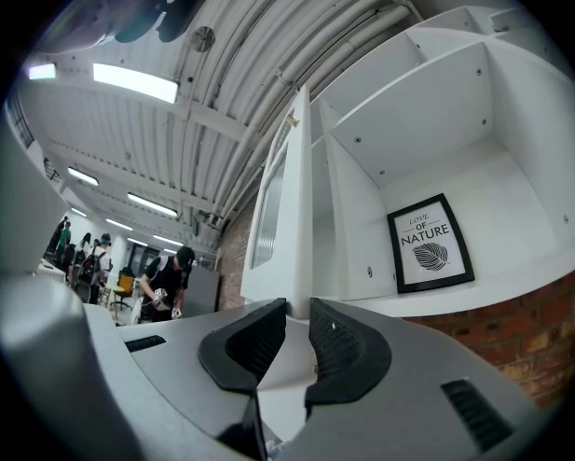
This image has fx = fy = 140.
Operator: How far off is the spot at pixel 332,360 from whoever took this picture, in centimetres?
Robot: Around 6.9 centimetres.
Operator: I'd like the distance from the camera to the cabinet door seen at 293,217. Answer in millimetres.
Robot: 136 millimetres.
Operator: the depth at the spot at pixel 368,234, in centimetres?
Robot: Roughly 20.1 centimetres from the viewpoint.
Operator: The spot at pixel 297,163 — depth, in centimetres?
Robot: Somewhere near 15.4 centimetres.
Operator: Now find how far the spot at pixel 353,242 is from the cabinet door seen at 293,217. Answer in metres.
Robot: Estimated: 0.085 metres.
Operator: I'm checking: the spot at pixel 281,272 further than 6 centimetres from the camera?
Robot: Yes.
